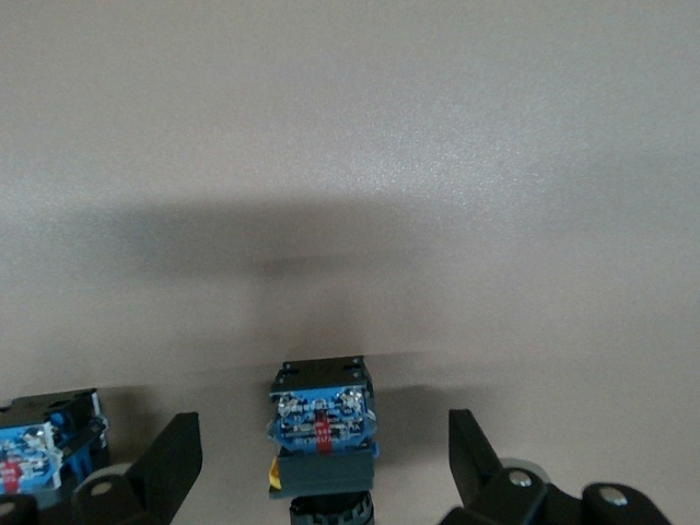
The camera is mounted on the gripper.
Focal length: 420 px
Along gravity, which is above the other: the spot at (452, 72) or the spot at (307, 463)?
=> spot at (307, 463)
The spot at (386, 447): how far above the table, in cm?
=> 0.0
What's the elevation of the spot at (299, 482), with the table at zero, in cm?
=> 2.9
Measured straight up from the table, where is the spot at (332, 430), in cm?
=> 2.6
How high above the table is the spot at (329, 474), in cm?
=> 2.8
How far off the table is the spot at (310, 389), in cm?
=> 2.5
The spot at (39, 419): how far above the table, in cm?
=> 2.2
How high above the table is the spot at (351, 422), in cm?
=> 2.5
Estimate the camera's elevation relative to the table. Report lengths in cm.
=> 16.1
